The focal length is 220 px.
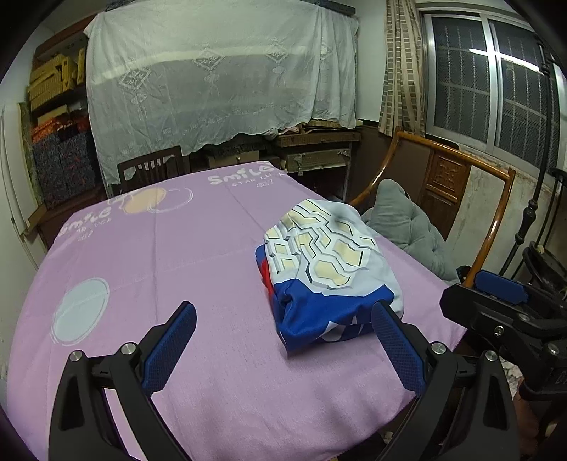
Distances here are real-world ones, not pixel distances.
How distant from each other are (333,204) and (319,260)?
0.121 meters

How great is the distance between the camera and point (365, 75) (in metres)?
1.275

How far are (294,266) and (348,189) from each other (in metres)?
1.773

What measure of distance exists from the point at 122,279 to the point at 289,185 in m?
0.535

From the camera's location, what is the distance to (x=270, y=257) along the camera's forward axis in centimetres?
30.8

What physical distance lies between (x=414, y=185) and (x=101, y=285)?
1.116 m

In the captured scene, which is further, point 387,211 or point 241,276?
point 387,211

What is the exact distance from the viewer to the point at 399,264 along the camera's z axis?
37.2cm

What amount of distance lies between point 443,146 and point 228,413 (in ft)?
3.195

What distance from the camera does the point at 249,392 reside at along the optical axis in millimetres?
198

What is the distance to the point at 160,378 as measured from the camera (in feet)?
0.206

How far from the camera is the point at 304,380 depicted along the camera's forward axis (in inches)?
8.32

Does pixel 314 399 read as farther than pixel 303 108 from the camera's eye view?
No

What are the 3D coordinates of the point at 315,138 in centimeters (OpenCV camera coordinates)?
(22.3, -74.9, 143.6)

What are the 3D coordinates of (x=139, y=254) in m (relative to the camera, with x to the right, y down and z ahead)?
(-0.303, 0.026, 0.383)

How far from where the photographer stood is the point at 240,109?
3.803 ft

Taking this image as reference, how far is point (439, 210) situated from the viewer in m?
0.717

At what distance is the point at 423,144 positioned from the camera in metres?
0.700

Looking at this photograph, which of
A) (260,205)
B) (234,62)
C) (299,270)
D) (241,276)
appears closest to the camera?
(299,270)

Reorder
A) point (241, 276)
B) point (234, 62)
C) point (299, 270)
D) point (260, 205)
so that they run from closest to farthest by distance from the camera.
point (299, 270) < point (241, 276) < point (260, 205) < point (234, 62)

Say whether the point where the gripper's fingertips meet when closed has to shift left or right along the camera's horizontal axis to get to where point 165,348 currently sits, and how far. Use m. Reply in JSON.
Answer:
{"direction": "left", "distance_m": 0.049}

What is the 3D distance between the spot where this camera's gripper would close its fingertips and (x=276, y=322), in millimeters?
148

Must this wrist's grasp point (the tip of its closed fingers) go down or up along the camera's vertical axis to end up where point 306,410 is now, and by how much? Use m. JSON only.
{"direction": "down", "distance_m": 0.142}

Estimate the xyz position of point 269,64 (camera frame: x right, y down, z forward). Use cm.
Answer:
(-9.7, -114.3, 105.3)

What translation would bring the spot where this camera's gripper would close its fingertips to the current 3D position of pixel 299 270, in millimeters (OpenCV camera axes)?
(20, 2, 157)

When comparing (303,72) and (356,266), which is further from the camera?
(303,72)

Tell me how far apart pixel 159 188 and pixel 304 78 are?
1.220 m
